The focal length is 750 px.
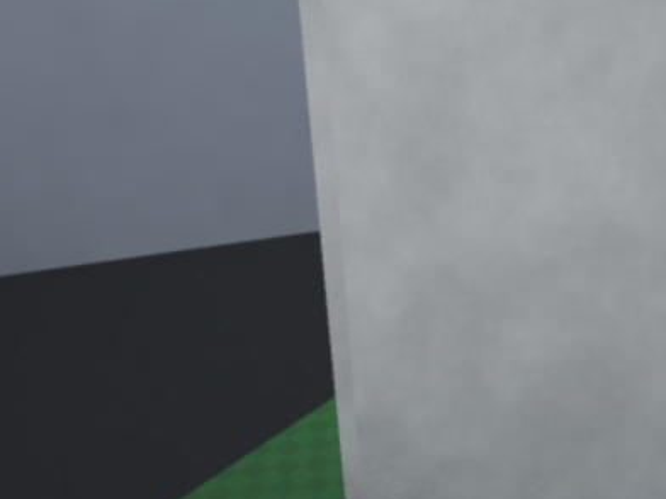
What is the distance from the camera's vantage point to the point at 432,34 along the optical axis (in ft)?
0.94

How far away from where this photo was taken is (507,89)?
0.29 metres

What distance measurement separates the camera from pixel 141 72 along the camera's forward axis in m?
2.71

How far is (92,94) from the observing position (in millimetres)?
2710

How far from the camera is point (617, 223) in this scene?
31.3 centimetres
